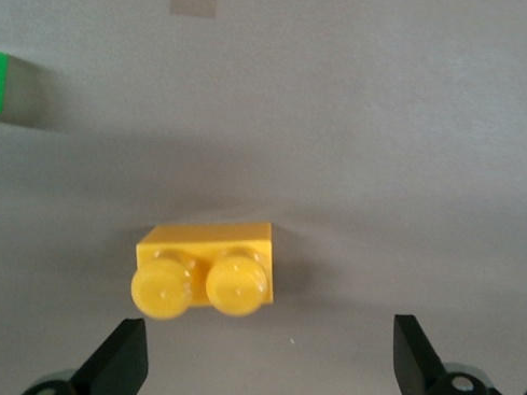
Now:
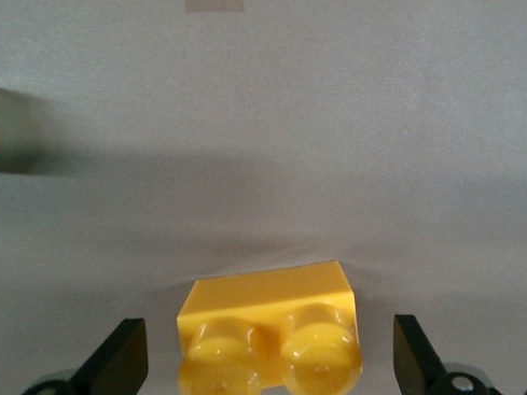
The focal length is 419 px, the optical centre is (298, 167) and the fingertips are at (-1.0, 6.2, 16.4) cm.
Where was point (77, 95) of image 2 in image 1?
[77, 69]
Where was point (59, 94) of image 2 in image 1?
[63, 67]
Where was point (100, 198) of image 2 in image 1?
[87, 153]
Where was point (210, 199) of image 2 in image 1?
[174, 163]
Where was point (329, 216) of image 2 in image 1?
[266, 186]
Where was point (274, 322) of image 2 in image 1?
[209, 256]
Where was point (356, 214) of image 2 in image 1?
[288, 187]
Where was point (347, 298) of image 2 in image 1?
[266, 245]
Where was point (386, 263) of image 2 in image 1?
[309, 228]
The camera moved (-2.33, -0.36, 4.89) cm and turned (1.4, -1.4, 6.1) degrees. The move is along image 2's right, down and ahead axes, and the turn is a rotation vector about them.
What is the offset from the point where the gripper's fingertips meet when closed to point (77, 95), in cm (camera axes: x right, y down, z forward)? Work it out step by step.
Match in image 1: (77, 69)
Lens distortion: small
Without the rotation = (77, 69) rotated by (-1.4, 1.4, -6.1) degrees = (82, 104)
Parallax in y = 104 - 95 = 9 px, too small to triangulate
Estimated depth ~ 16.9 cm
Right of the camera = (x - centre x) * depth / focal length = (77 - 298) * 16.9 / 419 = -8.9 cm
Down from the camera = (y - centre y) * depth / focal length = (95 - 167) * 16.9 / 419 = -2.9 cm
From the fingertips = (right, down, depth) - fingertips = (-8.9, -2.9, 16.9) - (-1.0, 6.2, 16.4) = (-7.9, -9.1, 0.5) cm
Would the fingertips close on that exact spot? no
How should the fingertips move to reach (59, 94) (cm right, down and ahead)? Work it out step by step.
Match in image 1: (63, 67)
Lens distortion: small, but there's too little parallax to triangulate reliably
Estimated depth ~ 16.9 cm
Right of the camera = (x - centre x) * depth / focal length = (59 - 298) * 16.9 / 419 = -9.6 cm
Down from the camera = (y - centre y) * depth / focal length = (94 - 167) * 16.9 / 419 = -2.9 cm
From the fingertips = (right, down, depth) - fingertips = (-9.6, -2.9, 16.9) - (-1.0, 6.2, 16.4) = (-8.6, -9.1, 0.5) cm
Would the fingertips close on that exact spot? no
